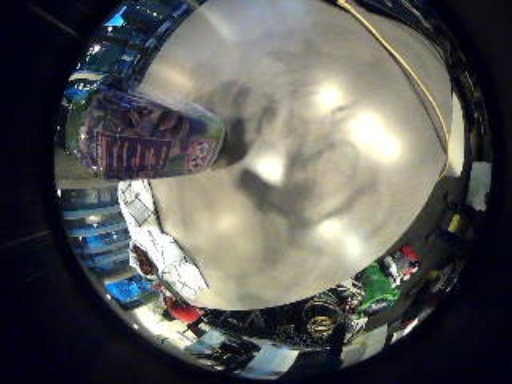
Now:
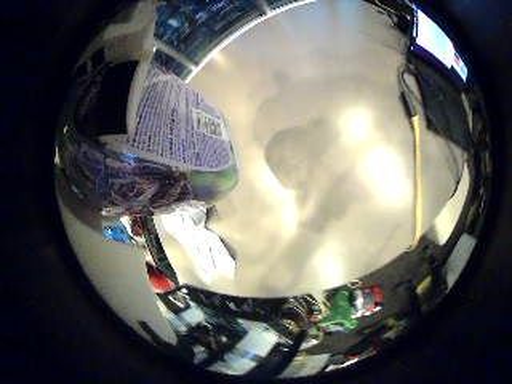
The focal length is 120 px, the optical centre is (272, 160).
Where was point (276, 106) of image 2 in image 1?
[187, 66]
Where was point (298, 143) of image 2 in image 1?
[204, 80]
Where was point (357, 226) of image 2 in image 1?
[329, 148]
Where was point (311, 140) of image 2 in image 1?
[216, 68]
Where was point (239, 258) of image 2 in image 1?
[197, 262]
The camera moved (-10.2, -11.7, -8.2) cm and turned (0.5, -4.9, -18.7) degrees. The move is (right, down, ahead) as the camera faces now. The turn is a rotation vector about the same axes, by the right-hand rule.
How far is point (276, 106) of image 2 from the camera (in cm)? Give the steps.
Same point in image 1: (187, 66)
Lens distortion: too large to triangulate
Estimated depth ≈ 27.4 cm
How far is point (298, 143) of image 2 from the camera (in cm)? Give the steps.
Same point in image 1: (204, 80)
Lens distortion: too large to triangulate
Estimated depth ≈ 24.4 cm
